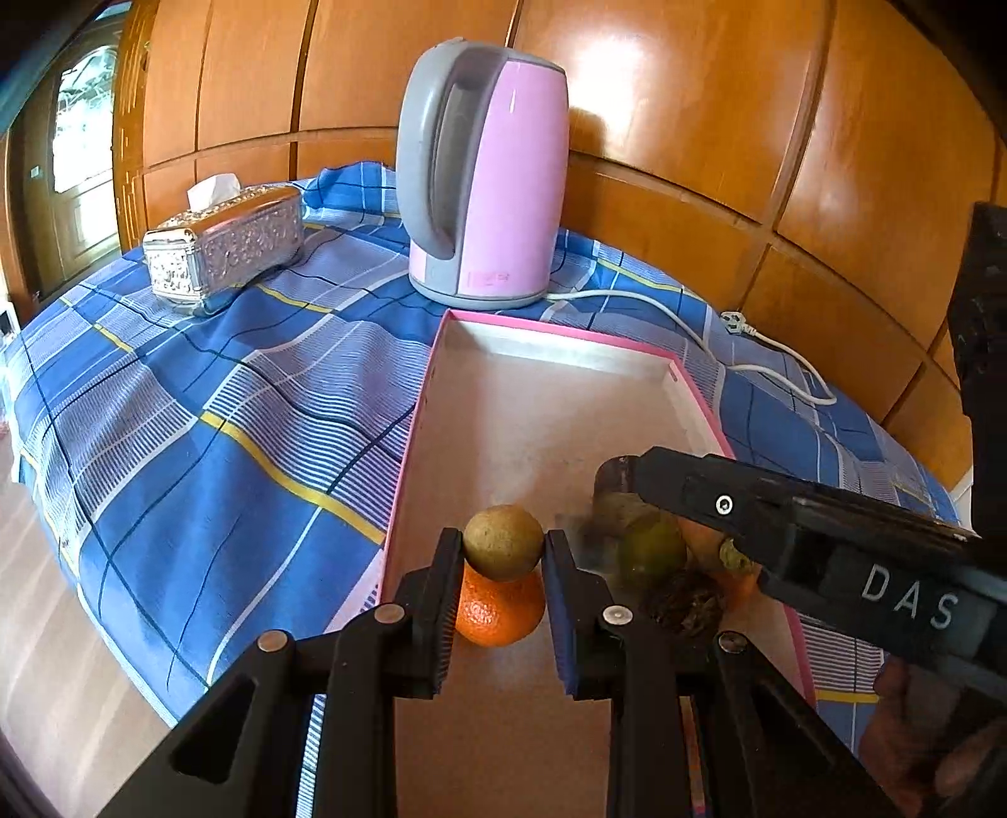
Can I get the width of the small pale brownish fruit near (501,538), in inches? -> 0.9
What's the range from the camera to the dark wrinkled fruit near (686,603), in inches? -> 5.1
Check which of the silver tissue box near (201,257) and the small pale brownish fruit near (501,538) is farther from the camera. -> silver tissue box
